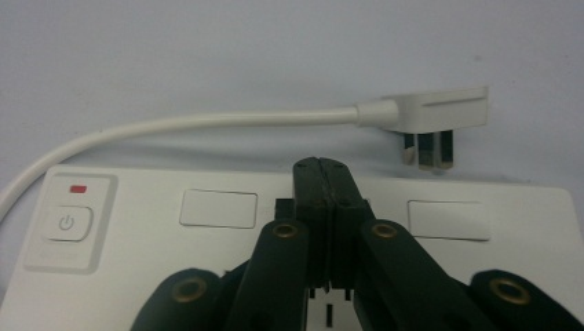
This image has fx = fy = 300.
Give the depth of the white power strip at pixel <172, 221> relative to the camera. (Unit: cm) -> 11.7 centimetres
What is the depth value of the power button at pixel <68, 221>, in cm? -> 11.6 centimetres
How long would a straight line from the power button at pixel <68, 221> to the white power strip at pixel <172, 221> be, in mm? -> 41 millimetres
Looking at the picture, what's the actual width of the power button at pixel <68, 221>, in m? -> 0.013 metres
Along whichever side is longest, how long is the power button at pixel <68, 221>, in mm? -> 18 millimetres
